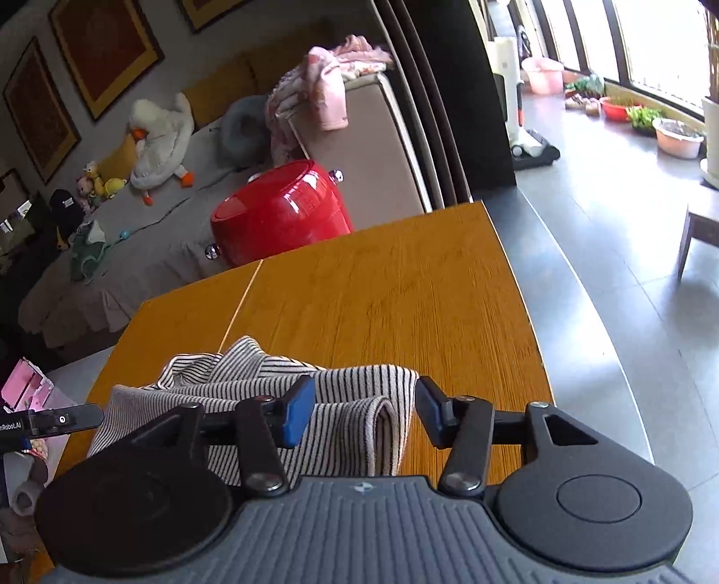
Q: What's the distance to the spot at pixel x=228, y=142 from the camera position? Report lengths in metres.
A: Roughly 1.208 m
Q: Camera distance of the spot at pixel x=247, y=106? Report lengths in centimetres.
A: Roughly 114.0 cm
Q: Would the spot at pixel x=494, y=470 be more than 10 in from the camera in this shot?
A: No
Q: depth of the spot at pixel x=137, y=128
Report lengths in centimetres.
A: Roughly 139.5 cm
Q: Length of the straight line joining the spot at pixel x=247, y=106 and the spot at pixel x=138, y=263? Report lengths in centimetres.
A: Roughly 76.7 cm
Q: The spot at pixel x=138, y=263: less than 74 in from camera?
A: Yes
